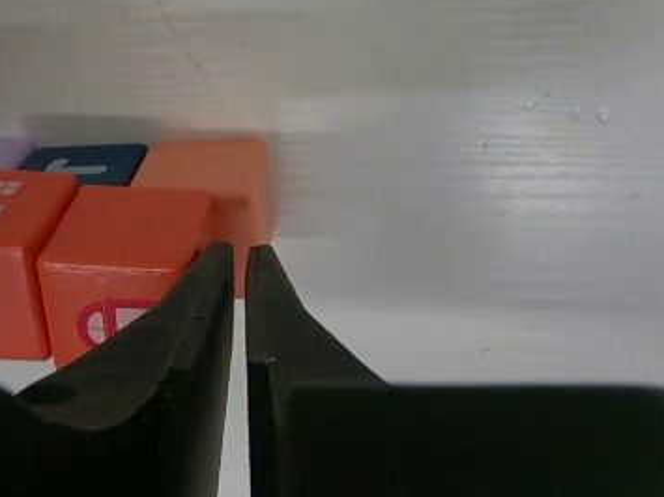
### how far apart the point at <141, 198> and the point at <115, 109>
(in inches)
1.5 in.

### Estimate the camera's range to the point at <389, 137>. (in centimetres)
18.4 cm.

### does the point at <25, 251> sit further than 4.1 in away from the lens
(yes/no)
Yes.

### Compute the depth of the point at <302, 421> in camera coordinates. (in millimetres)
34 mm.

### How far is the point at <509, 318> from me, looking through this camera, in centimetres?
21.5 cm.

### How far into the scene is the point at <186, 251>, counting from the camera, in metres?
0.140 m.

